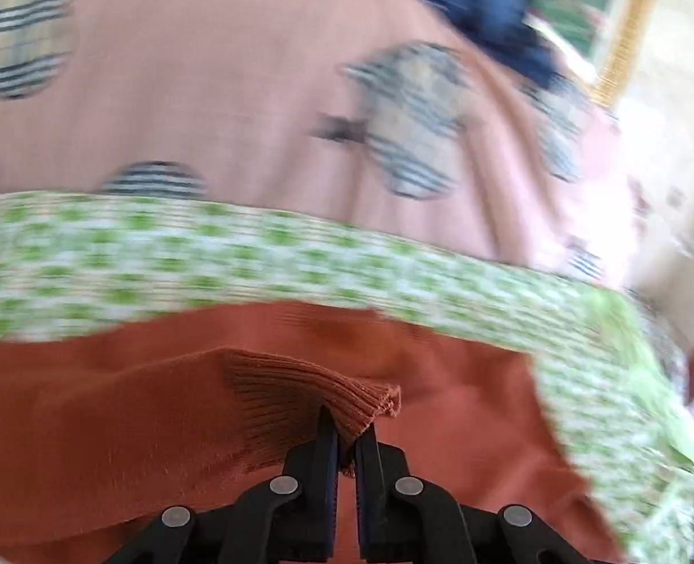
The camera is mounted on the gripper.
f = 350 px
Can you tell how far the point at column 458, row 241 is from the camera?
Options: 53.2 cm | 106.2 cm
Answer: 53.2 cm
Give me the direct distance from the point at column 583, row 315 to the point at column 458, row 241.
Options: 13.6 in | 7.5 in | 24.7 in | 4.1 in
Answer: 13.6 in
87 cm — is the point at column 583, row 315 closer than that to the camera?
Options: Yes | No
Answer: Yes
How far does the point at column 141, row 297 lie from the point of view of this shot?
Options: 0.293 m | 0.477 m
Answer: 0.293 m
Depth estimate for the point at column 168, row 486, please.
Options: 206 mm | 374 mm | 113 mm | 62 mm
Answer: 113 mm
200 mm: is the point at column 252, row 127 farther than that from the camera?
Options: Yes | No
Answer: Yes
